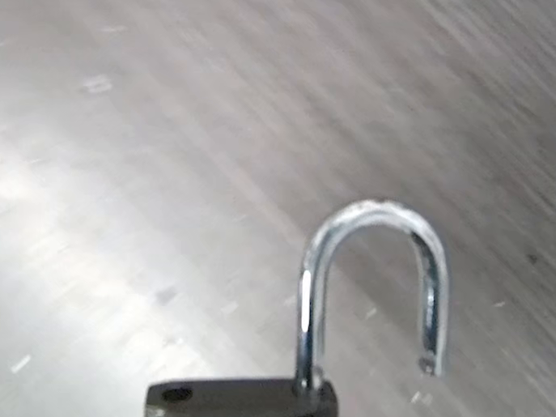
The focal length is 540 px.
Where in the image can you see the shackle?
(377, 214)

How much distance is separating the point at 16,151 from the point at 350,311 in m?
0.10

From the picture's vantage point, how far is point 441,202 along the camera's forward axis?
5.61 inches

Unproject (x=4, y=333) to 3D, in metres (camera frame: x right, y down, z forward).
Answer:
(-0.084, 0.035, 0.166)

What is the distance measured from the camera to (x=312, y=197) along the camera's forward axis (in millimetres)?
146

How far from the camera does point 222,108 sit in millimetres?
144

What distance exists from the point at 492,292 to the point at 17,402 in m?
0.14

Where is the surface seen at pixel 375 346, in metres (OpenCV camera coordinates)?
(0.025, 0.034, 0.152)

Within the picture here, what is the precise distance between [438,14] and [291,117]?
0.142 ft

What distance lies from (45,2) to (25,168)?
4.5cm

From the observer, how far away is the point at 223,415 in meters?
0.09

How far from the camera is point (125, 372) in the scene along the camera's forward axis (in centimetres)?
16.3

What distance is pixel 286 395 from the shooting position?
0.307 feet

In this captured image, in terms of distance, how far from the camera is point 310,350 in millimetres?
92

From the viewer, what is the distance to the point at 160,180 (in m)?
0.15
